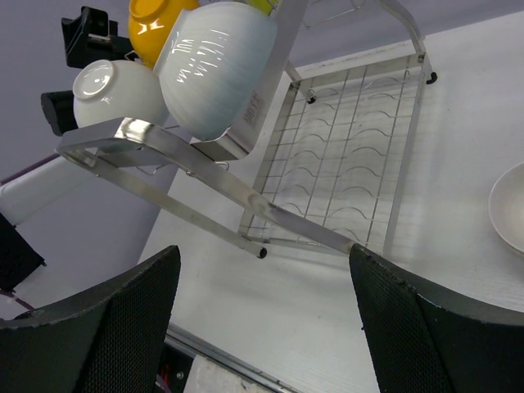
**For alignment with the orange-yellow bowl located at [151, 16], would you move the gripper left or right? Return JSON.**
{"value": "left"}

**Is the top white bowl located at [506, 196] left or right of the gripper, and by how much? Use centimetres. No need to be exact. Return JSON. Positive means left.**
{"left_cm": -29}

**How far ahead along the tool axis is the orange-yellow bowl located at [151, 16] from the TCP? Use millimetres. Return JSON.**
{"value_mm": 329}

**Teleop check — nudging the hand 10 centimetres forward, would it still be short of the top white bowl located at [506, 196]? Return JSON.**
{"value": true}

